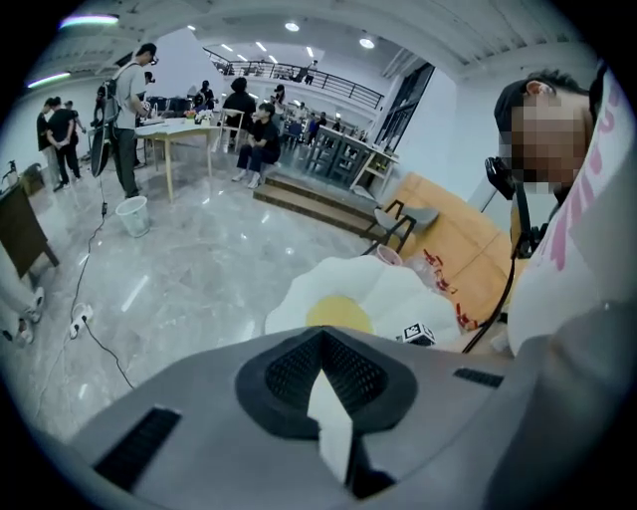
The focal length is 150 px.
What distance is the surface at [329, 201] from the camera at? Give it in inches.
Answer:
77.0 inches
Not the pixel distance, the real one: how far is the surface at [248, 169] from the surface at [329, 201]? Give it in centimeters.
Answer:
120.5 centimeters
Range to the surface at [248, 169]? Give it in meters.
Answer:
1.781 meters
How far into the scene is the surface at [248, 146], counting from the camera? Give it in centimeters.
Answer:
161.0 centimeters
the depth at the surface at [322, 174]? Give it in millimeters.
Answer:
2399 millimeters
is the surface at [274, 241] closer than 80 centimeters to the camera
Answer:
No
